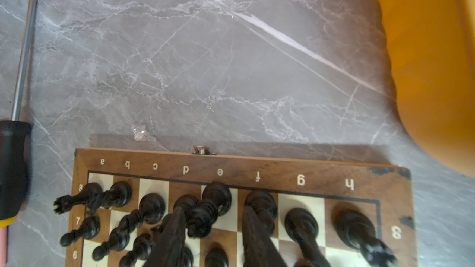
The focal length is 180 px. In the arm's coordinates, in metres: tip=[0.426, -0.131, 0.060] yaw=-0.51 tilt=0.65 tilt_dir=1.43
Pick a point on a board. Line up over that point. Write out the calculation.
Board: pixel (326, 187)
Where the gripper would land: (218, 210)
Gap right in the image ≈ 0.061 m
Gap up in the image ≈ 0.011 m
Image right, in the arm's axes = (cos(yaw), sin(yaw)) = (cos(-0.51), sin(-0.51)) = (0.873, -0.488)
Image up, in the arm's axes = (-sin(yaw), cos(yaw)) = (0.488, 0.873)
Move = gap right · image right + gap up · image up = 0.061 · (0.873, -0.488) + 0.011 · (0.488, 0.873) = (0.059, -0.020) m
Goal = tip + move = (0.426, -0.131) + (0.059, -0.020) = (0.485, -0.151) m
Distance to move = √(0.059² + (-0.020)²) = 0.062 m
Lined up to begin with (within 0.02 m)? 0.062 ≥ 0.02, so no
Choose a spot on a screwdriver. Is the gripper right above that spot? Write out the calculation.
Screwdriver: pixel (6, 180)
Where the gripper would land: (218, 210)
Gap right in the image ≈ -0.216 m
Gap up in the image ≈ 0.003 m
Image right, in the arm's axes = (cos(yaw), sin(yaw)) = (cos(-0.51), sin(-0.51)) = (0.873, -0.488)
Image up, in the arm's axes = (-sin(yaw), cos(yaw)) = (0.488, 0.873)
Move = gap right · image right + gap up · image up = -0.216 · (0.873, -0.488) + 0.003 · (0.488, 0.873) = (-0.187, 0.108) m
Goal = tip + move = (0.426, -0.131) + (-0.187, 0.108) = (0.239, -0.023) m
Distance to move = √((-0.187)² + 0.108²) = 0.216 m
Lined up (within 0.02 m)? 0.216 ≥ 0.02, so no
